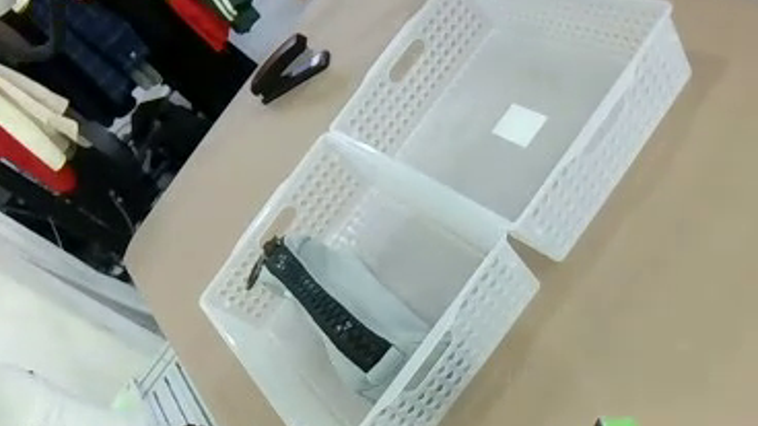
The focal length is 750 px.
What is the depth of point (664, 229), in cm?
51.1
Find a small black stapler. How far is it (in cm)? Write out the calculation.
Location: (287, 73)
Endpoints: (251, 91), (313, 50)
Span in the image = √((313 - 251)² + (91 - 50)²) = 74 px
True span ≈ 10.3 cm
Depth = focal length · true span / span in the image = 750 · 10.3 / 74 = 104.4 cm
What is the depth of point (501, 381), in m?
0.539
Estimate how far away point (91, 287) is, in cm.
227.5
